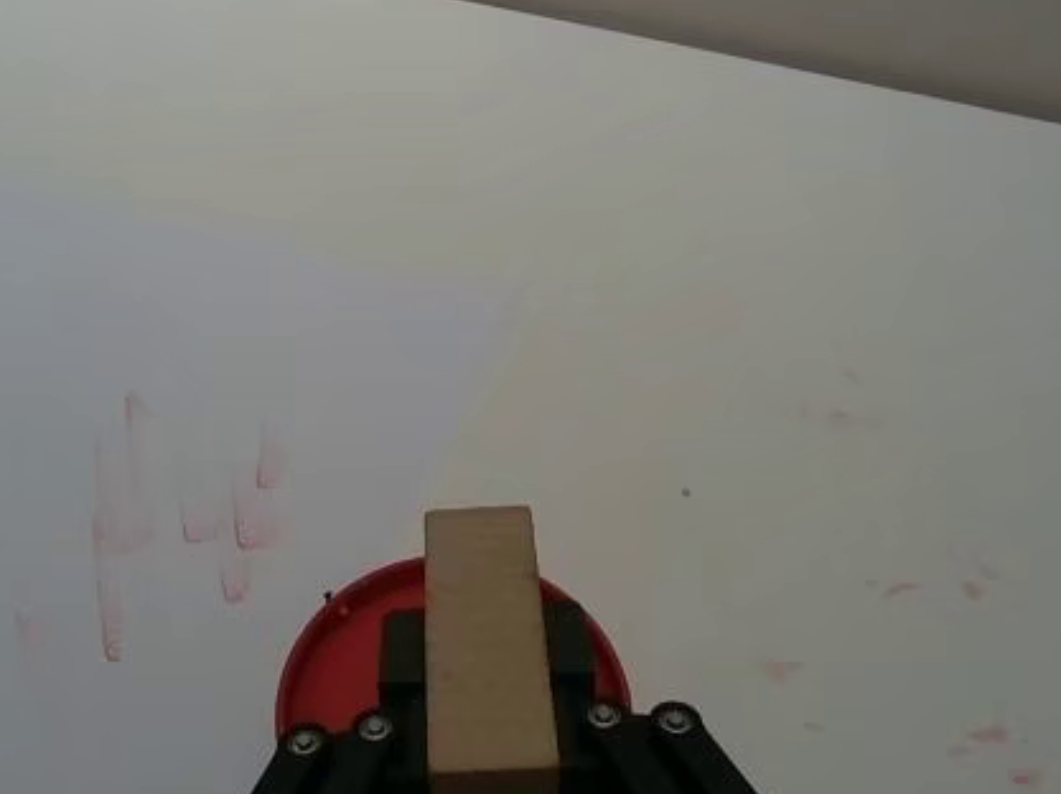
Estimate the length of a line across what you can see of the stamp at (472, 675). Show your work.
Actual size ≈ 1.8 cm
Edge pixels: (427, 677), (551, 672)
Size in the image = √((551 - 427)² + (677 - 672)²) = 124 px
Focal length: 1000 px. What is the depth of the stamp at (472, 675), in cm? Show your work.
Depth = focal length × actual size / size in the image = 1000 × 1.8 / 124 = 14.5 cm
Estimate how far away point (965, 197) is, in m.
0.32
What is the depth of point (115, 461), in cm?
23.1
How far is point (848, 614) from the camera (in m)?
0.21
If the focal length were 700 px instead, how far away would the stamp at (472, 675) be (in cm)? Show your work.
Depth = focal length × actual size / size in the image = 700 × 1.8 / 124 = 10.2 cm
